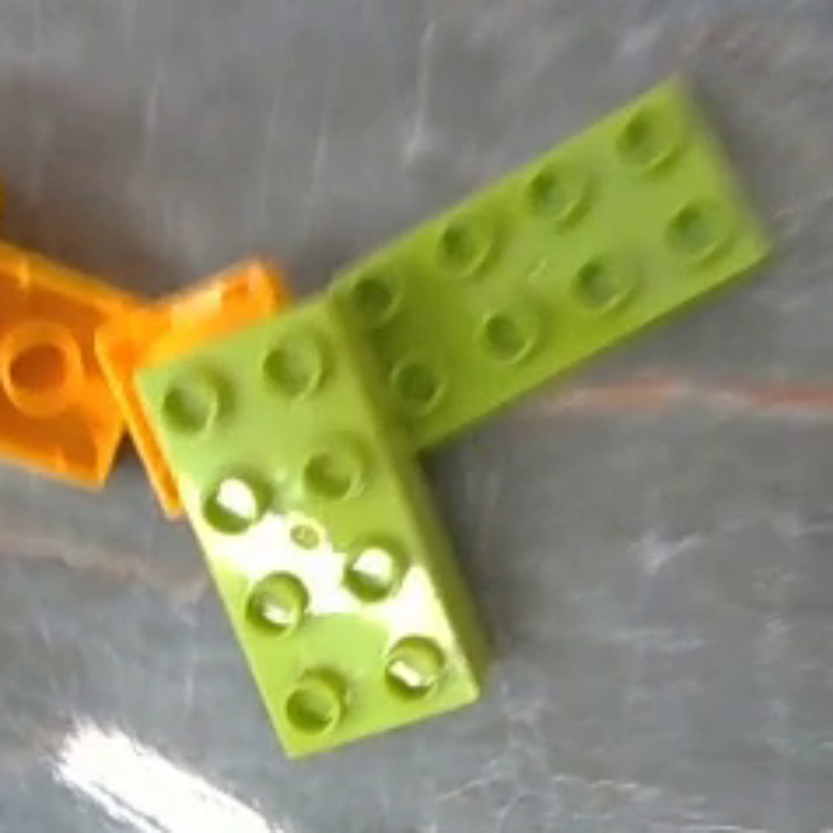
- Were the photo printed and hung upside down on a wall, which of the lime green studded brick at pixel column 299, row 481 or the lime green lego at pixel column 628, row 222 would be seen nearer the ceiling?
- The lime green studded brick.
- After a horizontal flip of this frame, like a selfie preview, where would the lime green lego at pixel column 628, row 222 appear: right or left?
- Left.
